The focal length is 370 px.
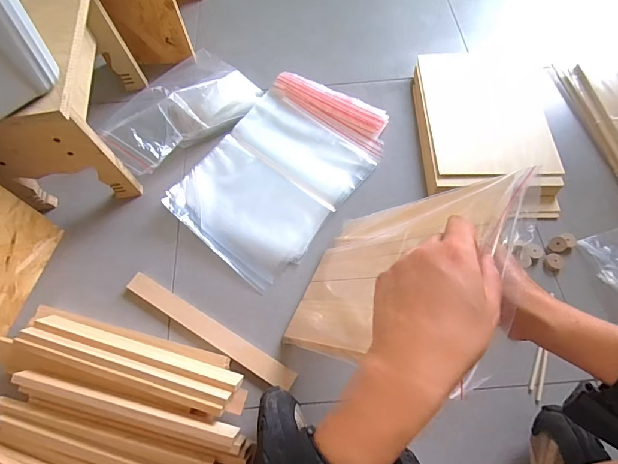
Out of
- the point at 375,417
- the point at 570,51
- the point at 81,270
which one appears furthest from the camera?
the point at 570,51

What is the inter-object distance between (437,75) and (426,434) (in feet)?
2.13

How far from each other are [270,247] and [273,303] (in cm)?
9.5

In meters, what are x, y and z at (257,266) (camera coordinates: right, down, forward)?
(-0.083, 0.056, 0.596)

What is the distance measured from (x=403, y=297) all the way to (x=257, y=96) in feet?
1.95

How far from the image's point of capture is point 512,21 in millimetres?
864

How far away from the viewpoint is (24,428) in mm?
476

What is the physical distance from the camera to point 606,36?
0.82 meters

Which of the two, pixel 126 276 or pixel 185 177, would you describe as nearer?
pixel 126 276

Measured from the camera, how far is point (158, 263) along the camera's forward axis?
60.9 cm

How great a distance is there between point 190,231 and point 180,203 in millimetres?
58

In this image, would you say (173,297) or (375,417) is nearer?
(375,417)

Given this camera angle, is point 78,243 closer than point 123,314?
No

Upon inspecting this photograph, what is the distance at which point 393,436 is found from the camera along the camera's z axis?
21.2cm

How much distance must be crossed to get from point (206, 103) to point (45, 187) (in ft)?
1.06

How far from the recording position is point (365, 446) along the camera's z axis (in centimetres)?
21.1

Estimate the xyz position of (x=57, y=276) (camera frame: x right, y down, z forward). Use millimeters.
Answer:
(-415, 73, 608)

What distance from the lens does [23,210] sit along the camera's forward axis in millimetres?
559

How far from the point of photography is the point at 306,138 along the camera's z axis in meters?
0.70

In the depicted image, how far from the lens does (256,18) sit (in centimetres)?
88.0

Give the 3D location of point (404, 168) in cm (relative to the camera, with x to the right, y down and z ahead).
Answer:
(17.2, -11.4, 66.3)

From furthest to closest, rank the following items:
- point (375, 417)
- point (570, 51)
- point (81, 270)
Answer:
1. point (570, 51)
2. point (81, 270)
3. point (375, 417)

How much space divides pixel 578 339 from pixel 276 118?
1.954 ft
